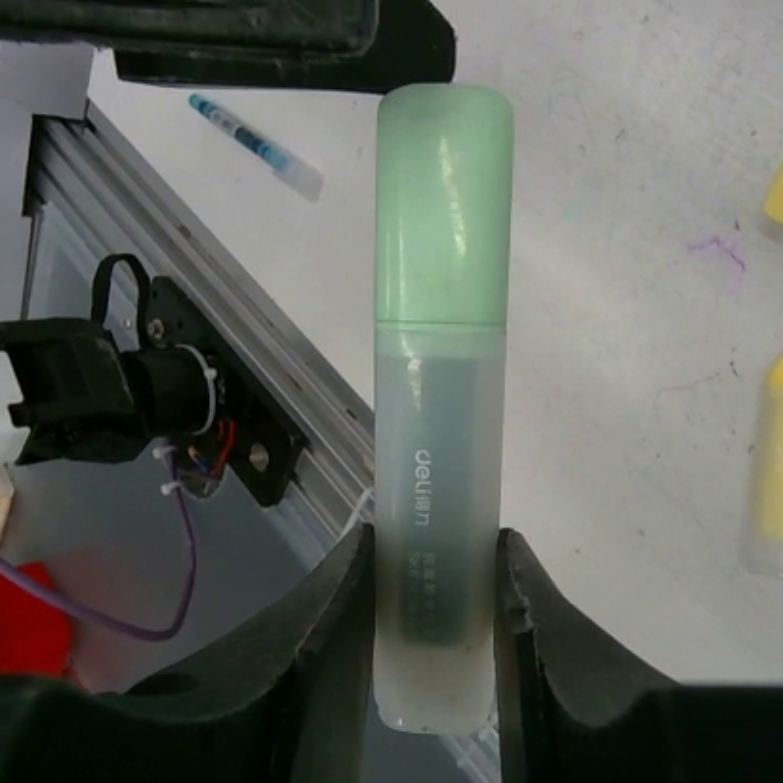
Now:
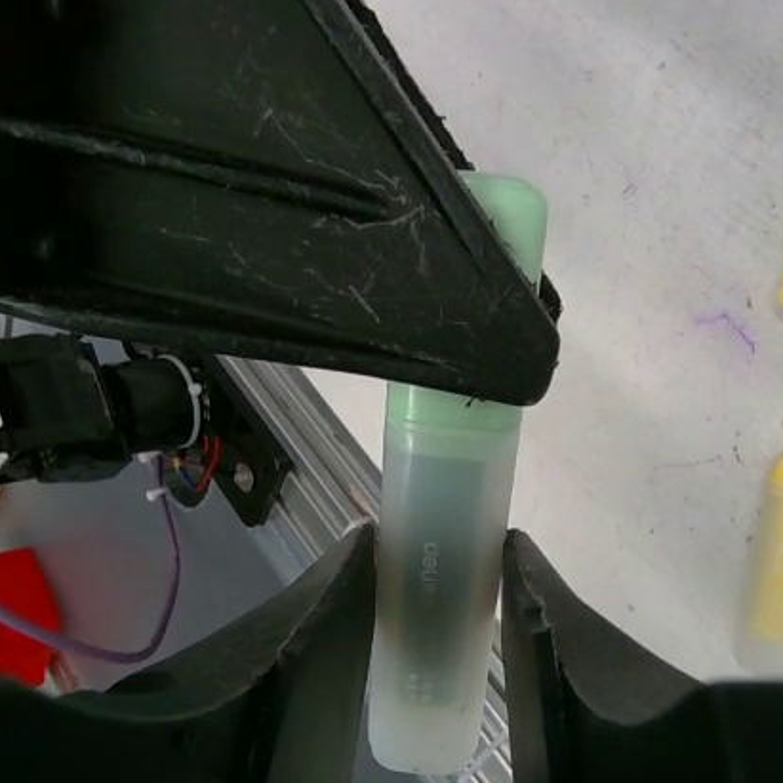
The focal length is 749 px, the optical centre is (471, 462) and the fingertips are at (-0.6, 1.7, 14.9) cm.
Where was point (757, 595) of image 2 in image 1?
[761, 499]
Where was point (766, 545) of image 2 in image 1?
[767, 450]
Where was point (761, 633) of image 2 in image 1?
[767, 536]
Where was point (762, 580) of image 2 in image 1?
[766, 483]
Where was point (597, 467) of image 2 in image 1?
[602, 399]
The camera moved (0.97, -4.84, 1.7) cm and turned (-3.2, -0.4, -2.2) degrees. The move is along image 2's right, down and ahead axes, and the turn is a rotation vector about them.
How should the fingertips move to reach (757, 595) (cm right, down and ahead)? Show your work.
In image 1: (761, 499)
Lens distortion: small
With the camera's turn undone = (761, 499) rotated by (3.2, 0.4, 2.2) degrees = (766, 468)
Shift in y = 468 - 595 = -127 px
Pixels from centre = 468 - 462 = 6 px
Depth = (focal length * move down - pixels from centre * move ahead) / shift = (749 * (-4.84) - 6 * 1.7) / (-127) = (-3625.16 - 10.2) / (-127) = -3635.36 / (-127) = 28.6 cm
Right of the camera = (x - centre x) * depth / focal length = (757 - 471) * 28.6 / 749 = 10.9 cm
Down from the camera = (y - centre y) * depth / focal length = (595 - 462) * 28.6 / 749 = 5.1 cm
Offset = (right, down, depth) - fingertips = (10.9, 5.1, 28.6) - (-0.6, 1.7, 14.9) = (11.5, 3.4, 13.7) cm
Is that point where the fingertips would close? no
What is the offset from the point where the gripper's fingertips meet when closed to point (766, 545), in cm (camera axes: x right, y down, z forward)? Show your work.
In image 1: (767, 450)
Lens distortion: small
With the camera's turn undone = (767, 450) rotated by (3.2, 0.4, 2.2) degrees = (775, 420)
Shift in y = 420 - 545 = -125 px
Pixels from centre = 420 - 462 = -42 px
Depth = (focal length * move down - pixels from centre * move ahead) / shift = (749 * (-4.84) - (-42) * 1.7) / (-125) = (-3625.16 - (-71.4)) / (-125) = -3553.76 / (-125) = 28.4 cm
Right of the camera = (x - centre x) * depth / focal length = (766 - 471) * 28.4 / 749 = 11.2 cm
Down from the camera = (y - centre y) * depth / focal length = (545 - 462) * 28.4 / 749 = 3.1 cm
Offset = (right, down, depth) - fingertips = (11.2, 3.1, 28.4) - (-0.6, 1.7, 14.9) = (11.8, 1.4, 13.5) cm
Is that point where the fingertips would close? no
